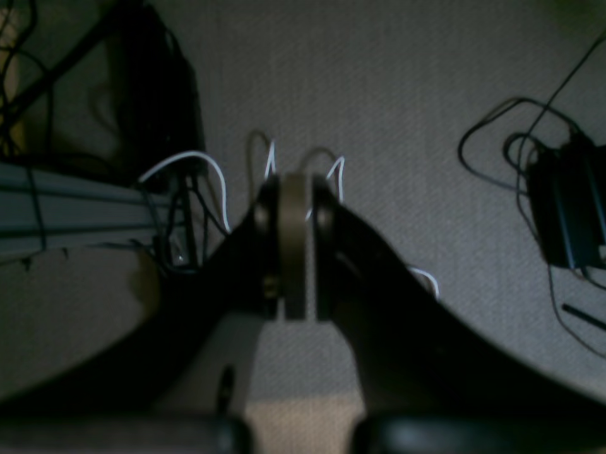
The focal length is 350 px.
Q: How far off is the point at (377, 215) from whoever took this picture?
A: 69.5 centimeters
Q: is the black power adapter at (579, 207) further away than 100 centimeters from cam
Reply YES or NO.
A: NO
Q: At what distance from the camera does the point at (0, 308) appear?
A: 64.6 centimeters
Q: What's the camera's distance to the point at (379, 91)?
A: 68.6 centimeters
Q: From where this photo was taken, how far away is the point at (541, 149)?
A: 71.9 centimeters
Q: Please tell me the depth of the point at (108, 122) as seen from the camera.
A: 66.0 centimeters
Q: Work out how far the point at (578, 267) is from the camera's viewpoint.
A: 70.7 centimeters
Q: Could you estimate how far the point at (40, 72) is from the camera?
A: 65.2 centimeters
